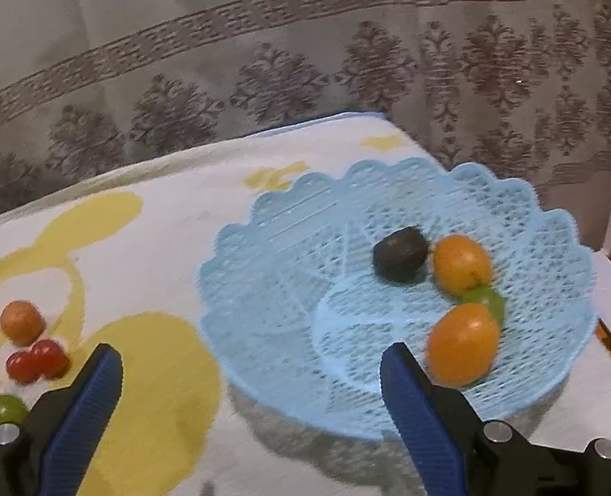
Q: Give me the range from the camera to the light blue lattice basket at 286,260.
A: Maybe 277 mm.
Q: How far away does the dark fruit at 398,255 sit from the point where this was shot?
A: The camera is 260 mm from the dark fruit at 398,255.
Q: Which is closer: the spot at pixel 227,32, the green fruit at 487,301?
A: Going with the green fruit at 487,301.
